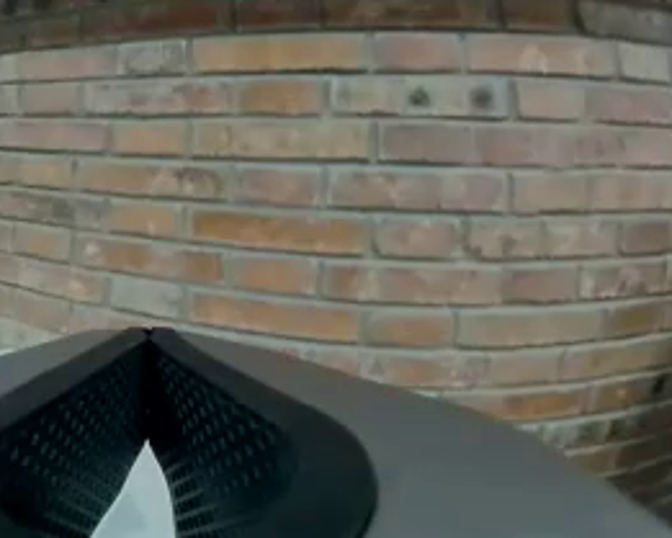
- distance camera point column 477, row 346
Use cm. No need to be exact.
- roughly 58 cm
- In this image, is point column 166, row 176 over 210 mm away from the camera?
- yes
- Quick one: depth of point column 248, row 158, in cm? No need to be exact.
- roughly 48 cm
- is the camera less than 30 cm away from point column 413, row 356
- no
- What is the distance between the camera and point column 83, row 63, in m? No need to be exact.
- roughly 0.41 m
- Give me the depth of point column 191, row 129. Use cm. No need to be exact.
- roughly 46 cm
